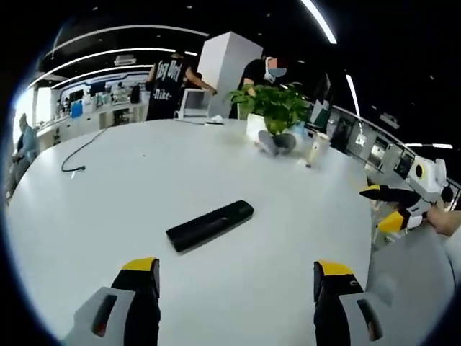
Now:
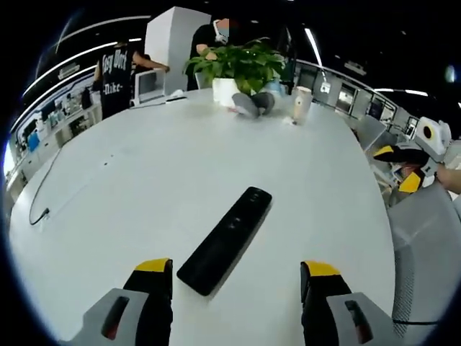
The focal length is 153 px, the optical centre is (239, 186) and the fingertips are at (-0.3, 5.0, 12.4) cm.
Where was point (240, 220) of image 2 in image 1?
[226, 219]
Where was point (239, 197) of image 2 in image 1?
[229, 204]
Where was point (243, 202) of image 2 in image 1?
[231, 208]
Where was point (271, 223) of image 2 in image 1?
[246, 228]
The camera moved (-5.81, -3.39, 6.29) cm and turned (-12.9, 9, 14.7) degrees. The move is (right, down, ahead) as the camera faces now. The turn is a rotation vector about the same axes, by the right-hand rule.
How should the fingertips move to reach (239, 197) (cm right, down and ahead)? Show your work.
Same point in image 1: (229, 204)
Lens distortion: small
Corrected for the turn = (229, 204) rotated by (12.9, -9, -14.7) degrees = (205, 175)
Parallax in x = 205 - 239 = -34 px
Pixels from centre = 205 - 239 = -34 px
Depth = (focal length · move right - pixels from centre · move ahead) / parallax = (153 · (-5.81) - (-34) · 6.29) / (-34) = (-888.93 - (-213.86)) / (-34) = -675.07 / (-34) = 19.9 cm
Right of the camera = (x - centre x) · depth / focal length = (239 - 239) · 19.9 / 153 = 0.0 cm
Down from the camera = (y - centre y) · depth / focal length = (197 - 186) · 19.9 / 153 = 1.4 cm
From the fingertips = (right, down, depth) - fingertips = (0.0, 1.4, 19.9) - (-0.3, 5.0, 12.4) = (0.3, -3.6, 7.5) cm
Is that point where the fingertips would close? no
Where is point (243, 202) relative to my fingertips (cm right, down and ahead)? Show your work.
Same point in image 1: (231, 208)
Lens distortion: small
Corrected for the turn = (231, 208) rotated by (12.9, -9, -14.7) degrees = (208, 178)
Parallax in x = 208 - 243 = -35 px
Pixels from centre = 208 - 239 = -31 px
Depth = (focal length · move right - pixels from centre · move ahead) / parallax = (153 · (-5.81) - (-31) · 6.29) / (-35) = (-888.93 - (-194.99)) / (-35) = -693.94 / (-35) = 19.8 cm
Right of the camera = (x - centre x) · depth / focal length = (243 - 239) · 19.8 / 153 = 0.5 cm
Down from the camera = (y - centre y) · depth / focal length = (202 - 186) · 19.8 / 153 = 2.1 cm
From the fingertips = (right, down, depth) - fingertips = (0.5, 2.1, 19.8) - (-0.3, 5.0, 12.4) = (0.8, -2.9, 7.4) cm
Is that point where the fingertips would close? no
